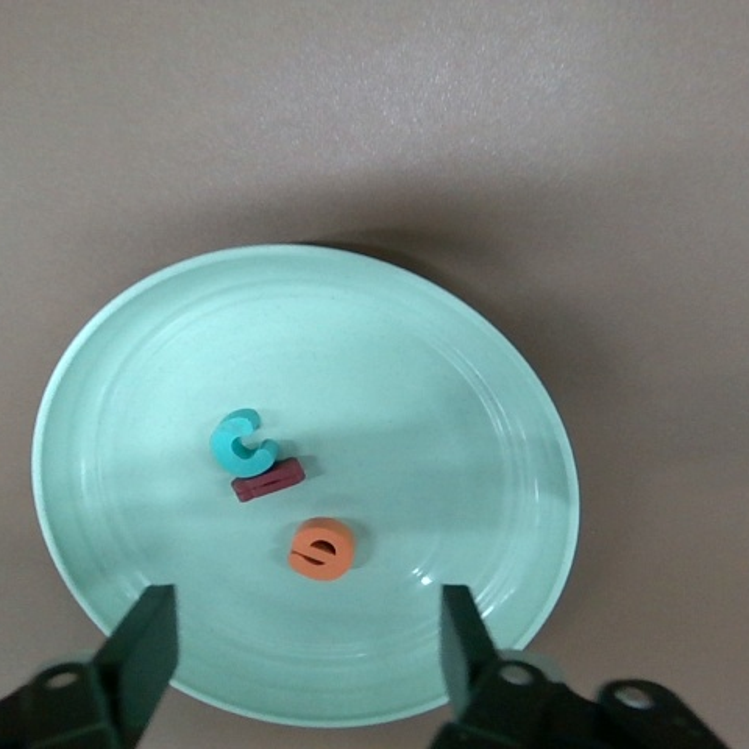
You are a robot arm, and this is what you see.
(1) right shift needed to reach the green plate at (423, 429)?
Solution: yes
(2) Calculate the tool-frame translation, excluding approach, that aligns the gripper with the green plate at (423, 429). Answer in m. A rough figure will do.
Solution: right by 0.04 m / up by 0.04 m
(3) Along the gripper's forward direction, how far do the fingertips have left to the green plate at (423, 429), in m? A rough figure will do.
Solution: 0.06 m
